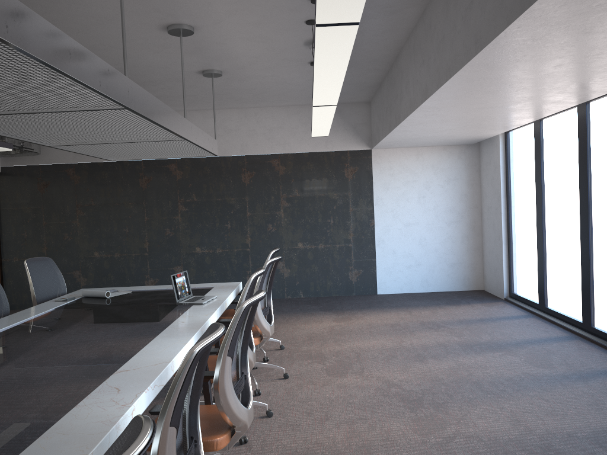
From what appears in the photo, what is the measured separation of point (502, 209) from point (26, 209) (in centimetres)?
804

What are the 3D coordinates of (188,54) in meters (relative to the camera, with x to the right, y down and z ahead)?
(-1.28, -1.92, 5.85)

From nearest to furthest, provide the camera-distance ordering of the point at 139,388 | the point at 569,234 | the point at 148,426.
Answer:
the point at 148,426
the point at 139,388
the point at 569,234

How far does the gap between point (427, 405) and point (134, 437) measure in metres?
3.48

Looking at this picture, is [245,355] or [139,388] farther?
[245,355]

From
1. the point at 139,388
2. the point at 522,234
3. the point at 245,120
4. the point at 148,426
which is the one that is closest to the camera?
the point at 148,426

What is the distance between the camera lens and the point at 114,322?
13.8ft

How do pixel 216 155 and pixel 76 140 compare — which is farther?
pixel 216 155

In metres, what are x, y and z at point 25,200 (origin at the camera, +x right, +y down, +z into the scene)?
(-4.88, -0.47, 9.23)

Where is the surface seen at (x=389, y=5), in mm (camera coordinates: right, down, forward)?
(764, -1967, 4657)

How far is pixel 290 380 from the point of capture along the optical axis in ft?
16.0

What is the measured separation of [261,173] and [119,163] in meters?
2.50

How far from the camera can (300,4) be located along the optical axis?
4538 mm

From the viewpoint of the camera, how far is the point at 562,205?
640 centimetres

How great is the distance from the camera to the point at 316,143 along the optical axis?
9.14m

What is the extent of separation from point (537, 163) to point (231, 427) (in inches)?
228

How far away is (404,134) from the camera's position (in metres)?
7.34

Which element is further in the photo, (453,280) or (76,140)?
(453,280)

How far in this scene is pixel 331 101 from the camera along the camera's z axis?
4.26m

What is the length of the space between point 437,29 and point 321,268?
5.46 m

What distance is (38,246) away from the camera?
927 centimetres

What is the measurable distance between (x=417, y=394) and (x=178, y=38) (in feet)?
13.3

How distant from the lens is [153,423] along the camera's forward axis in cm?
116
